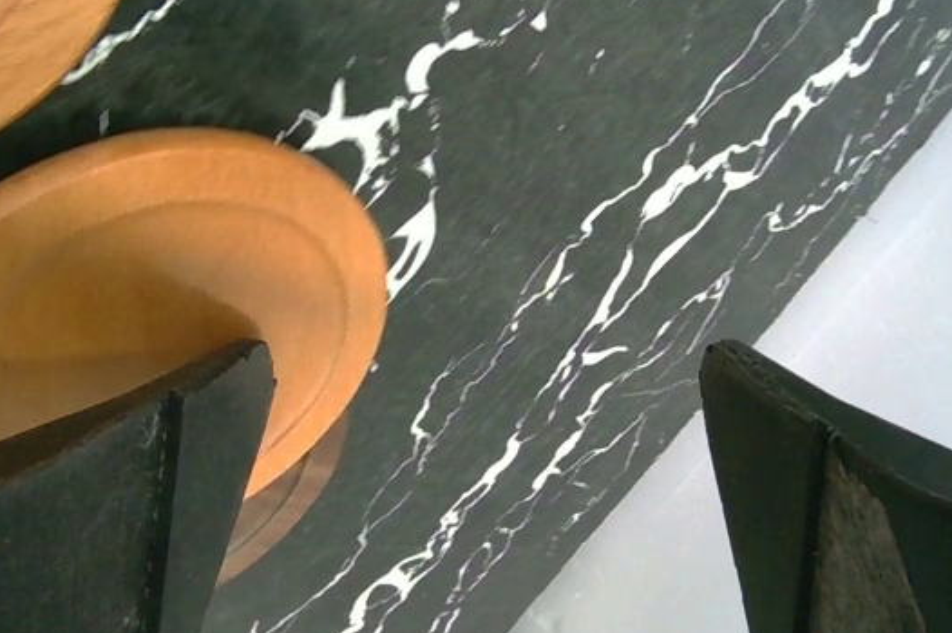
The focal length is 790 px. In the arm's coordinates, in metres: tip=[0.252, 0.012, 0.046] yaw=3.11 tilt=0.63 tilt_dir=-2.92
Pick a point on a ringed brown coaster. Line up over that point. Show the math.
Ringed brown coaster: pixel (174, 243)
Going straight down, the gripper lands at: (377, 243)
Gap right in the picture ≈ -0.041 m
Gap up in the picture ≈ 0.030 m
Picture right, in the arm's axes = (cos(yaw), sin(yaw)) = (cos(3.11), sin(3.11)) = (-1.000, 0.032)
Picture up, in the arm's axes = (-sin(yaw), cos(yaw)) = (-0.032, -1.000)
Move = gap right × picture right + gap up × picture up = -0.041 × (-1.000, 0.032) + 0.030 × (-0.032, -1.000) = (0.040, -0.031) m
Goal = tip + move = (0.252, 0.012) + (0.040, -0.031) = (0.292, -0.019) m
Length of the move = √(0.040² + (-0.031)²) = 0.051 m
Lined up before the move (within 0.02 m)? 0.051 ≥ 0.02, so no
